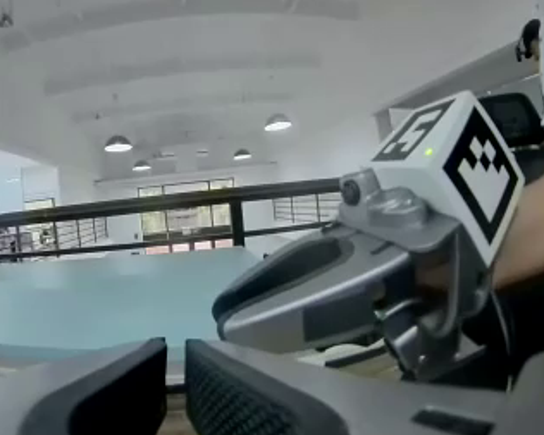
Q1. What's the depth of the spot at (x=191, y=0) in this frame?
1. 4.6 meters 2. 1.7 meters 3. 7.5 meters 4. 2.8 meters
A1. 4. 2.8 meters

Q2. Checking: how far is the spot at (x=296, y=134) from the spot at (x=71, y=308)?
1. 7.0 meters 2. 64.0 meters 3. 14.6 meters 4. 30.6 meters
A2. 1. 7.0 meters

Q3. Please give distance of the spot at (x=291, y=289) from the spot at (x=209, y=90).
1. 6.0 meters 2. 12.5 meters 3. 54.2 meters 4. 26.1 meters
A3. 1. 6.0 meters

